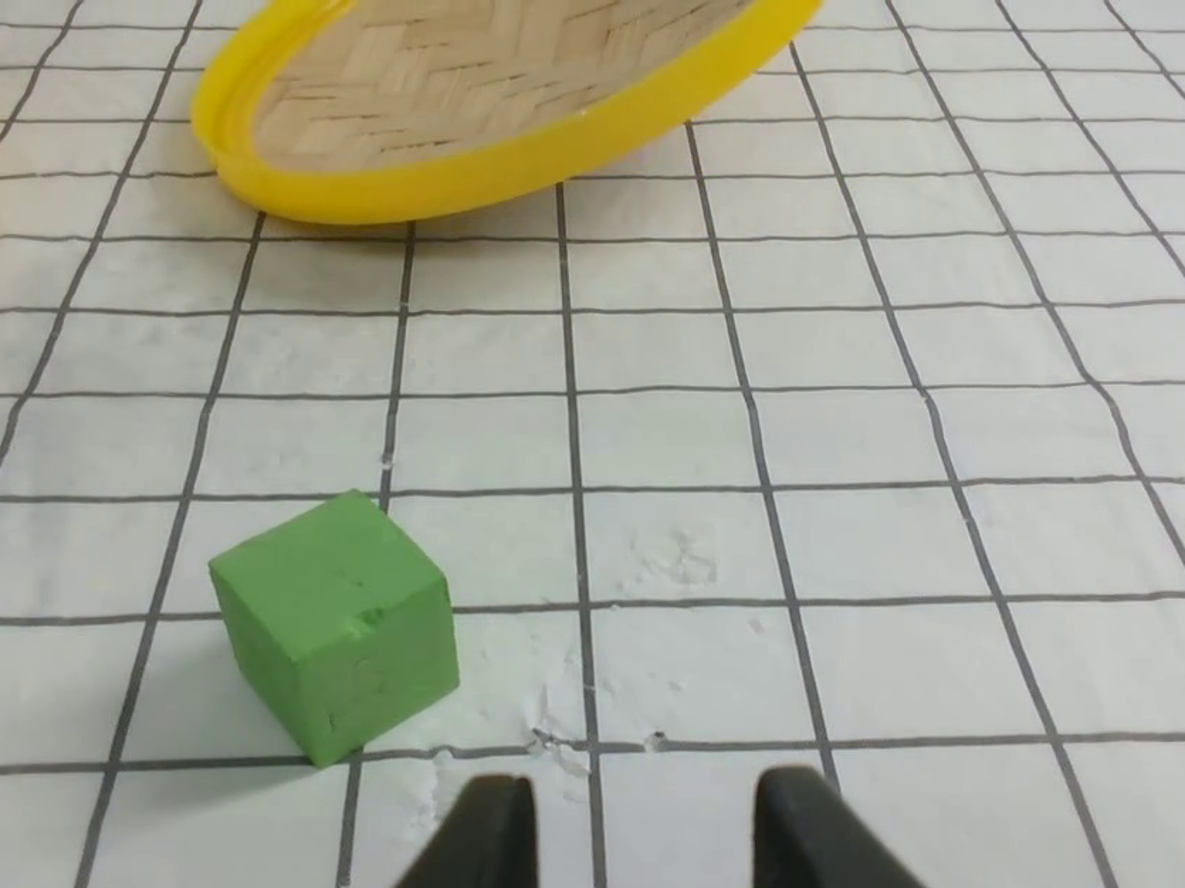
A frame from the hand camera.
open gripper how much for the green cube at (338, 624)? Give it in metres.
Just about 0.046 metres.
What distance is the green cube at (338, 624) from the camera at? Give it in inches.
9.5 inches from the camera.
